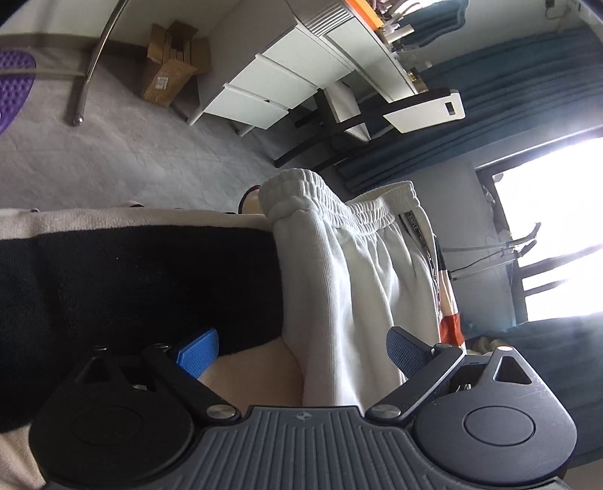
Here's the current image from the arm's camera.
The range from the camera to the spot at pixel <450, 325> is twenty-six inches.
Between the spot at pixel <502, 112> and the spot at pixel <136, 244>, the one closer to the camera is the spot at pixel <136, 244>.
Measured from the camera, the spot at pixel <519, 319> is fifty-nine inches away.
